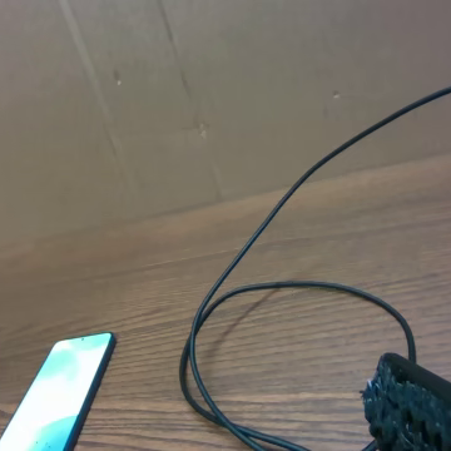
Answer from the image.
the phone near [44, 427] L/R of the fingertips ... left
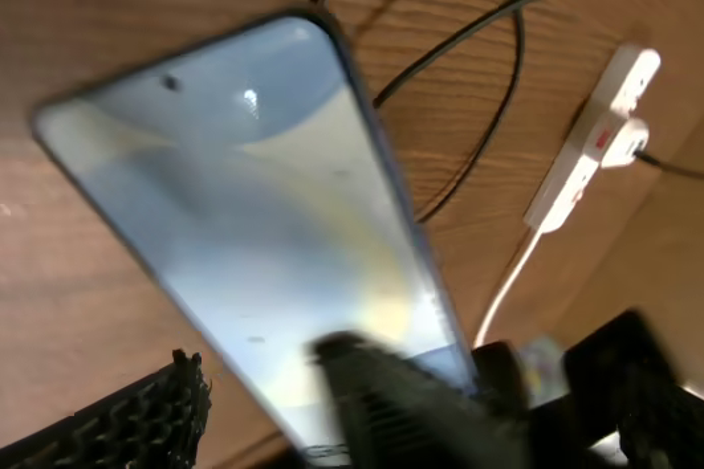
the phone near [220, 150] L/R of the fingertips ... left
